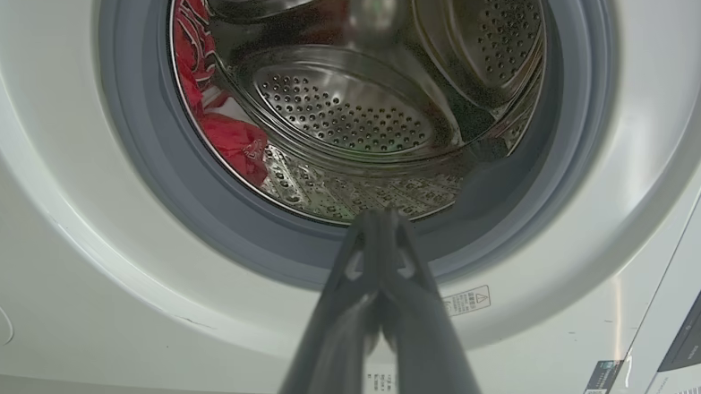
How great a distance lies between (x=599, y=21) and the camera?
0.26 m

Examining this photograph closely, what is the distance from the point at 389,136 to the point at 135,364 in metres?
0.49

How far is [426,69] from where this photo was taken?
0.68m

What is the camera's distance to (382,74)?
0.69m

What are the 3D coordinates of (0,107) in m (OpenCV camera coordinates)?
(-0.249, -0.064, 0.330)

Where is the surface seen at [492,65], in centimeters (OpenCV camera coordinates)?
(21.9, -20.3, 66.9)

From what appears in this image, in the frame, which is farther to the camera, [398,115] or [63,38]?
[398,115]

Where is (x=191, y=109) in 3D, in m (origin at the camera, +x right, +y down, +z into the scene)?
(-0.150, -0.082, 0.433)

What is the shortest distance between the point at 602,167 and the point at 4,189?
0.45 meters

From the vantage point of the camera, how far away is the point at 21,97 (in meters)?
0.33

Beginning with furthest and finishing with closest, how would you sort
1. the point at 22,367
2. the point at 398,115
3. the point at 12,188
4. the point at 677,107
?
the point at 398,115 → the point at 22,367 → the point at 12,188 → the point at 677,107

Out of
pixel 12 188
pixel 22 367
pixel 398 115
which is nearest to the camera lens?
pixel 12 188

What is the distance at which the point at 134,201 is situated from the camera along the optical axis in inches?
14.88

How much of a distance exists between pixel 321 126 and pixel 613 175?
1.719ft

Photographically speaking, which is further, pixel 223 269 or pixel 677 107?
pixel 223 269

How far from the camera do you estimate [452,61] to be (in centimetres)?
66.9

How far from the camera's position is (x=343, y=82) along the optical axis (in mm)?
711

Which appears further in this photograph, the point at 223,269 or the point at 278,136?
the point at 278,136

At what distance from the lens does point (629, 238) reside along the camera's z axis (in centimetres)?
32.7

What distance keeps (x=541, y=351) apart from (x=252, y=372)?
280 millimetres

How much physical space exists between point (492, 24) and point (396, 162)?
0.28m

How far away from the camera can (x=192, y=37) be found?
50.5 cm

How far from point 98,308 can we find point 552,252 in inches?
16.00
